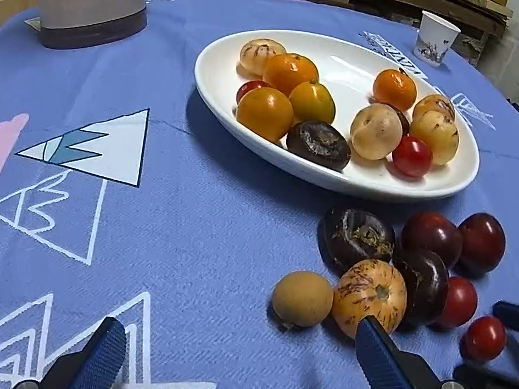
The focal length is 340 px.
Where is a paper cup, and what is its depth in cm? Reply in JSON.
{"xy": [436, 33], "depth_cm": 41.9}
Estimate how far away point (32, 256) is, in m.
0.17
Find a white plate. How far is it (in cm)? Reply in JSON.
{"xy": [348, 67], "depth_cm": 33.9}
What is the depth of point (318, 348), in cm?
15.8
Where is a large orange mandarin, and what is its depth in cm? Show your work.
Location: (266, 112)
Edge pixels: (242, 96), (291, 126)
Size in pixels = √((291 - 242)² + (126 - 96)²) = 57 px
Physical size ≈ 3.7 cm
Distance = focal length · physical size / size in pixels = 340 · 3.7 / 57 = 22.1 cm
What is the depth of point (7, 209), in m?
0.18
